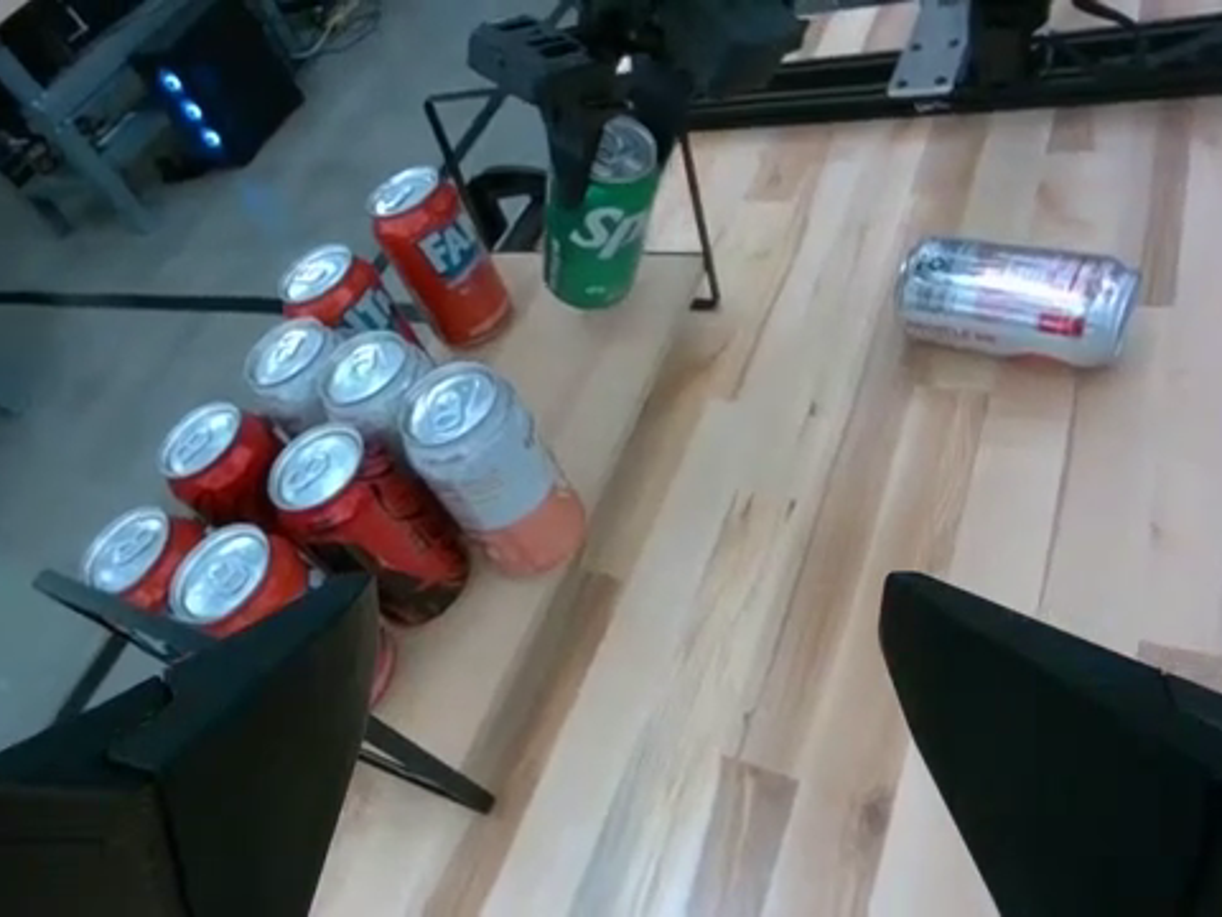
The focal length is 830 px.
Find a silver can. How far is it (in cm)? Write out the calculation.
Location: (1009, 301)
Endpoints: (1009, 355), (1022, 249)
Apparent span = √((1022 - 1009)² + (355 - 249)²) = 107 px
Actual span ≈ 6.2 cm
Distance = focal length × actual span / apparent span = 830 × 6.2 / 107 = 48.1 cm
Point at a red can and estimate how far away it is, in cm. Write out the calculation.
Location: (436, 253)
Endpoints: (395, 174), (481, 339)
Apparent span = √((481 - 395)² + (339 - 174)²) = 186 px
Actual span ≈ 13.0 cm
Distance = focal length × actual span / apparent span = 830 × 13.0 / 186 = 58.0 cm
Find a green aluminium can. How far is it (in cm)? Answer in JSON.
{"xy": [594, 230], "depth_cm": 49.8}
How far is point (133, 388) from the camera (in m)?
2.425
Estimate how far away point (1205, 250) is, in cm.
50.9
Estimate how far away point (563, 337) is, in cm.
60.4
